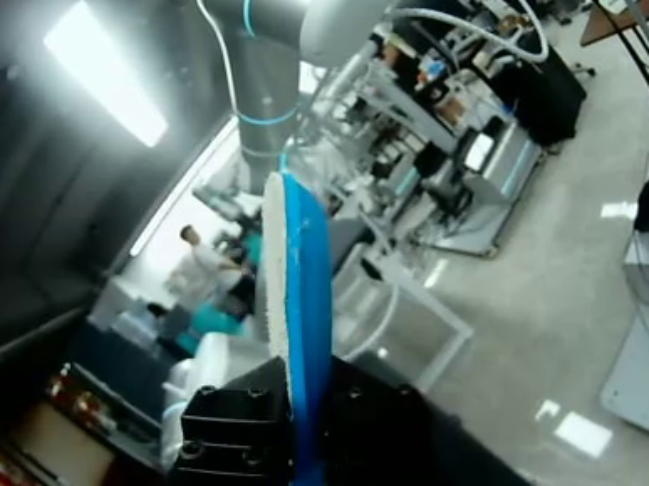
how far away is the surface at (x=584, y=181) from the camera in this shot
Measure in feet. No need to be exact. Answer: 4 feet.
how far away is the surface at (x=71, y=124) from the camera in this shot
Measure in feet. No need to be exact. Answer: 9 feet.
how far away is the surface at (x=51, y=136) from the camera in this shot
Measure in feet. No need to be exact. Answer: 8 feet.
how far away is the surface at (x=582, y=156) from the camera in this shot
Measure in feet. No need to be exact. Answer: 5 feet.
